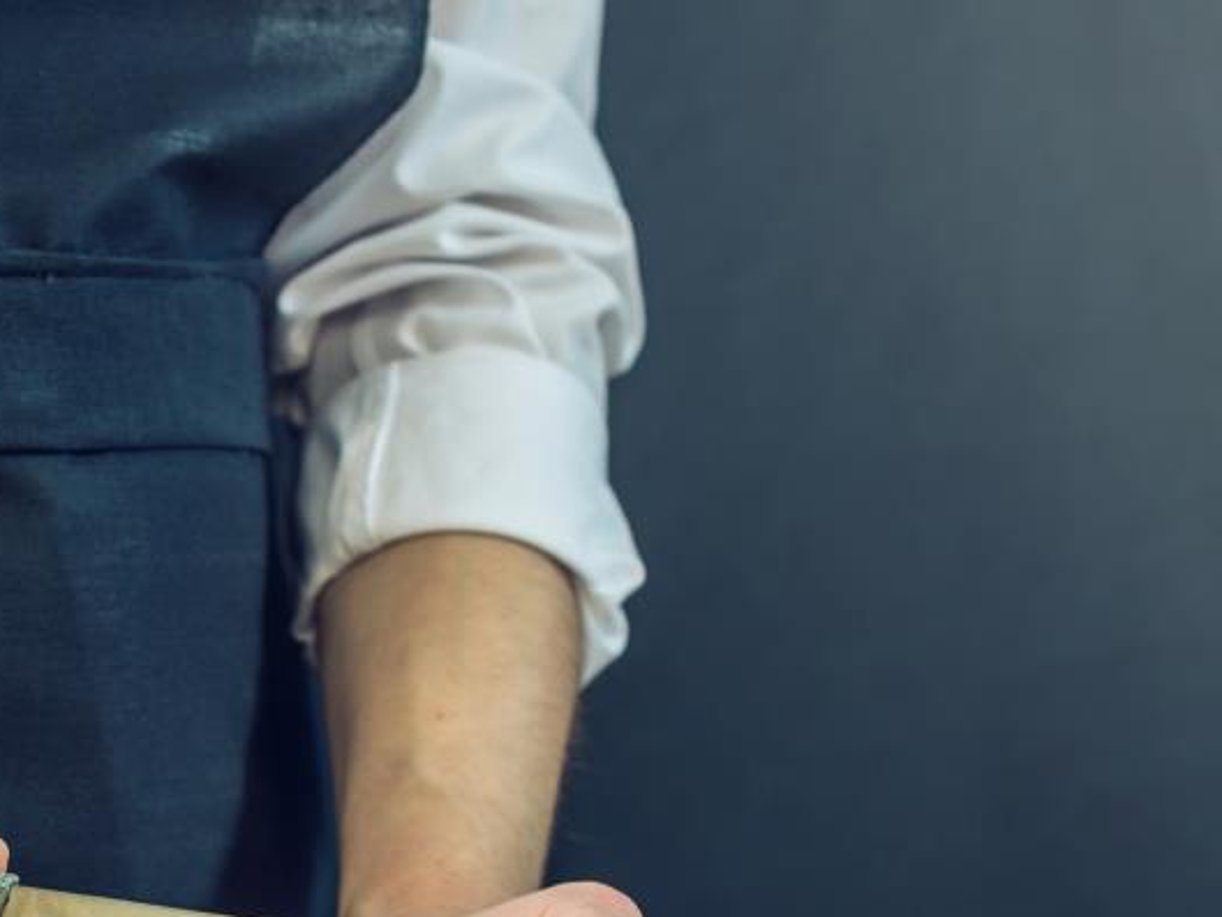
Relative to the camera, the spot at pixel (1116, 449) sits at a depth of 1.43 m.
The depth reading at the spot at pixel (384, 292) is 1.26 m.
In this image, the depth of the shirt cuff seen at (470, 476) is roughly 1.21 m.
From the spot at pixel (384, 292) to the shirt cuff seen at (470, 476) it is 0.08 m.
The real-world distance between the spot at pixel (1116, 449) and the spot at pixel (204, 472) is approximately 0.39 m.
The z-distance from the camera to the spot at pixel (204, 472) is 1.18 m.
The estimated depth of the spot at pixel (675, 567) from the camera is 1.44 m.
